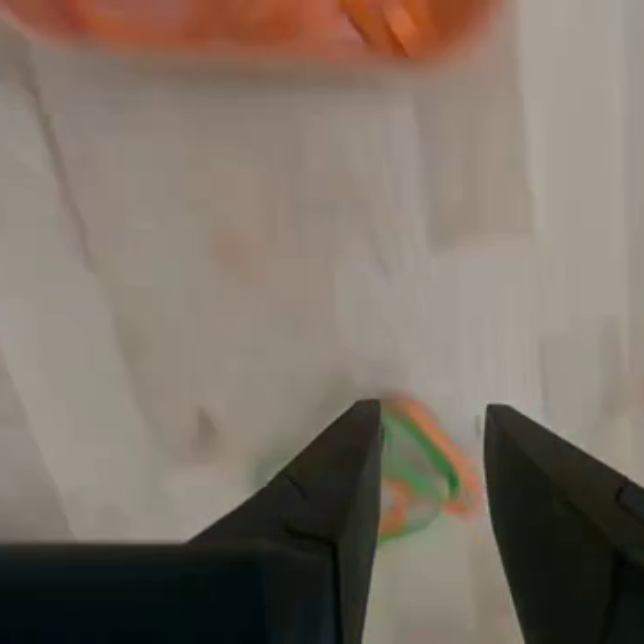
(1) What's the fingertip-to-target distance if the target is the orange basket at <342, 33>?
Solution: 17.1 centimeters
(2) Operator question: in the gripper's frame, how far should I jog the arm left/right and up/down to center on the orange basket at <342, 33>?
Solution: left: 2.6 centimeters and up: 8.2 centimeters
